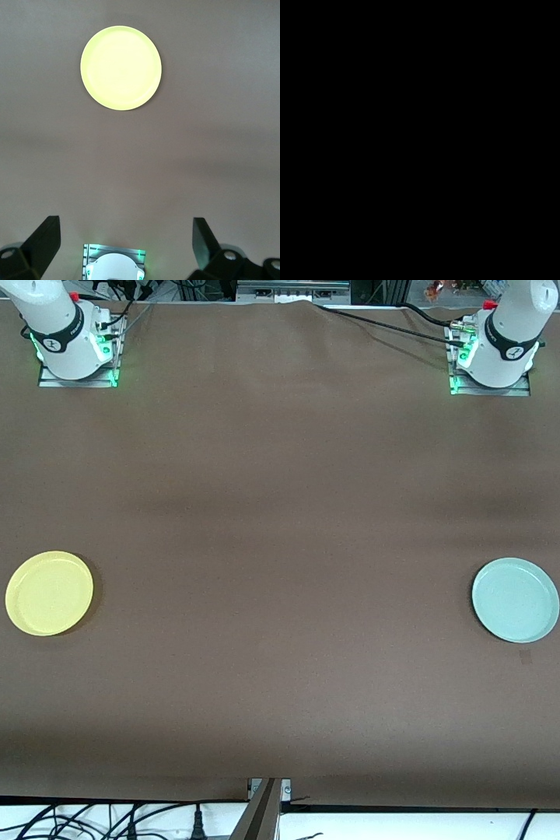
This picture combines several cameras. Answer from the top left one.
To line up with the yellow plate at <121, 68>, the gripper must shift left.
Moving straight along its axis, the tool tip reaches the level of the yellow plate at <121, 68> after 0.385 m.
